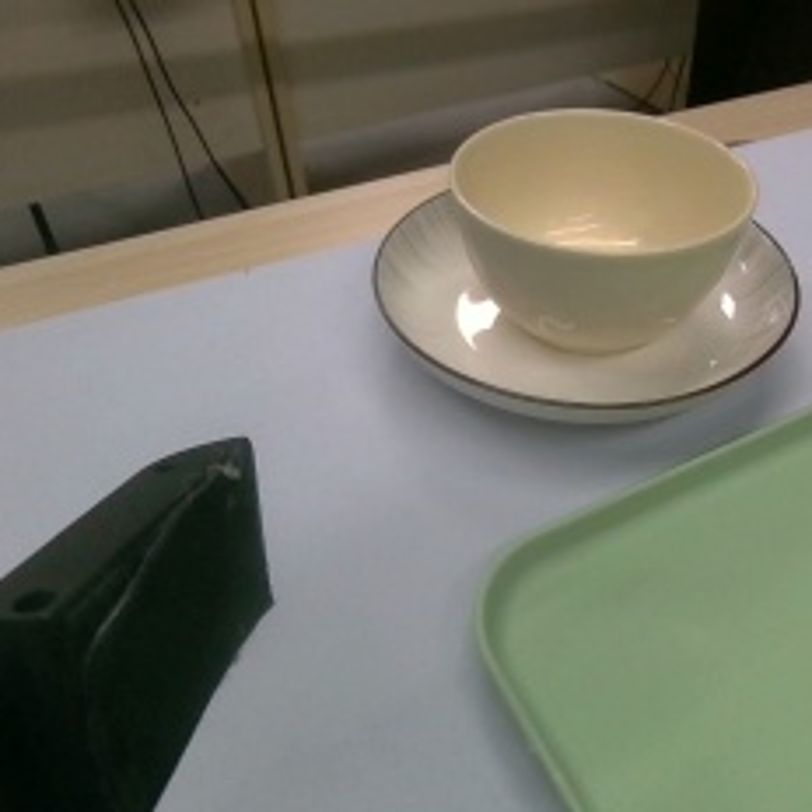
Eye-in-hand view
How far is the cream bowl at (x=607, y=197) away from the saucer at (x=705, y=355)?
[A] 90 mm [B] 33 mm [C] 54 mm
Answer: A
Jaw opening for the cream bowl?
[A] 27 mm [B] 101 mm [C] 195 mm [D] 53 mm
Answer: B
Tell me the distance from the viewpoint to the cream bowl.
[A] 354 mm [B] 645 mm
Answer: A
